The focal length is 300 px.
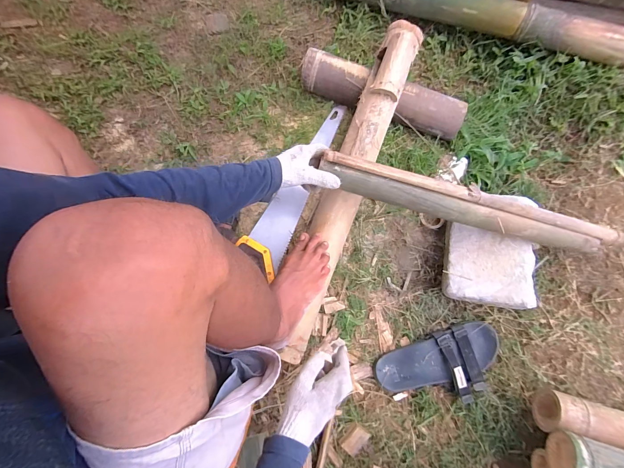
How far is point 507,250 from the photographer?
0.649 meters

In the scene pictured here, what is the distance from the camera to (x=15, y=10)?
0.888m

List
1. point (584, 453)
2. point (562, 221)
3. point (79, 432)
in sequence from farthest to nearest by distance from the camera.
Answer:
point (562, 221), point (584, 453), point (79, 432)

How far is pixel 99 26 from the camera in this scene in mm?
895

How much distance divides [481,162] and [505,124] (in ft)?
0.479

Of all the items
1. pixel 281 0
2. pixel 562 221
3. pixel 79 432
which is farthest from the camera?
pixel 281 0

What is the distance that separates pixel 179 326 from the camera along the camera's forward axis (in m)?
0.209

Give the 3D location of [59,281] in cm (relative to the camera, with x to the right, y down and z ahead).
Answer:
(-13.6, 2.6, 16.4)

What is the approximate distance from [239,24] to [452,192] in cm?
82.2

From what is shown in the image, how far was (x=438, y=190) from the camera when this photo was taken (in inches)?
23.12

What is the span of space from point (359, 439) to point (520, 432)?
1.068 feet

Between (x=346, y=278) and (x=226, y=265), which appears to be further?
(x=346, y=278)

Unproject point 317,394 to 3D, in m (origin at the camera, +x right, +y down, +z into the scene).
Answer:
(0.009, 0.246, 0.455)

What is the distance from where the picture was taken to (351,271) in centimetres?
72.8

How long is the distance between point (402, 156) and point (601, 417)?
658 millimetres

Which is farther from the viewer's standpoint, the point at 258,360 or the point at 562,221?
the point at 562,221

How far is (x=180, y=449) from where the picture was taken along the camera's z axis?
0.265 metres

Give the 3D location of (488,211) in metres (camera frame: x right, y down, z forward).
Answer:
(0.358, -0.046, 0.596)

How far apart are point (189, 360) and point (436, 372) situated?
1.981 feet

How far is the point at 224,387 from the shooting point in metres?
0.355

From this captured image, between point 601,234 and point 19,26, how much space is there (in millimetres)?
1584

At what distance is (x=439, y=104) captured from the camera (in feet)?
2.534

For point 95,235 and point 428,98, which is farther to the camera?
point 428,98
